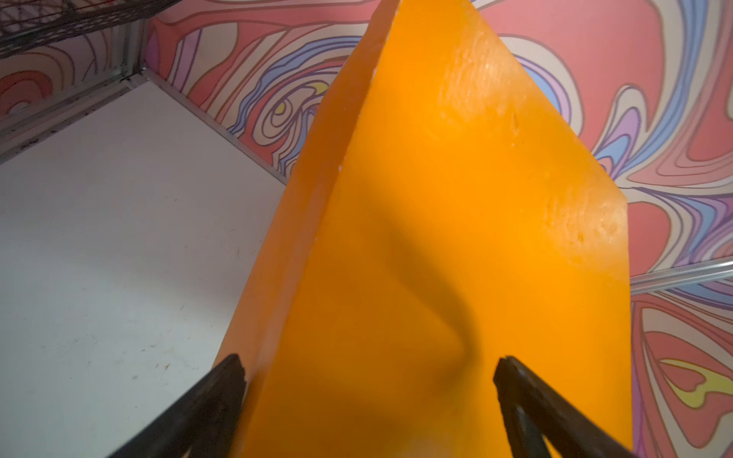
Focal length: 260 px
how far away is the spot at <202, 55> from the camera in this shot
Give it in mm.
Its depth is about 508 millimeters.

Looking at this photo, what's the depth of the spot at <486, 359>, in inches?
4.3 inches, roughly.

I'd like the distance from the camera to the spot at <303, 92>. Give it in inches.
Roughly 20.9 inches.

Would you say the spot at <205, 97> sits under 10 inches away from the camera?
No

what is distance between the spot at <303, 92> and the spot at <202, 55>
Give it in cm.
roughly 20.7 centimeters

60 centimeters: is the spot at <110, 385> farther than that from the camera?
No

